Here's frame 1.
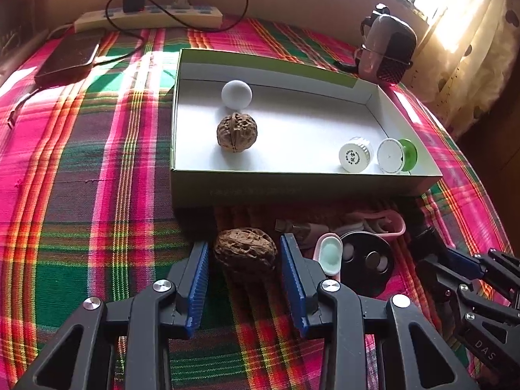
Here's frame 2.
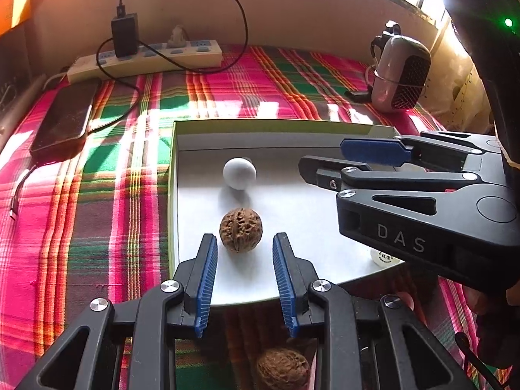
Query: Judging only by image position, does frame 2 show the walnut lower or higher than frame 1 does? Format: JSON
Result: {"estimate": "lower"}
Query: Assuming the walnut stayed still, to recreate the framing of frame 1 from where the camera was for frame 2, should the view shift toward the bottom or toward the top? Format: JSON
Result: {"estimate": "toward the bottom"}
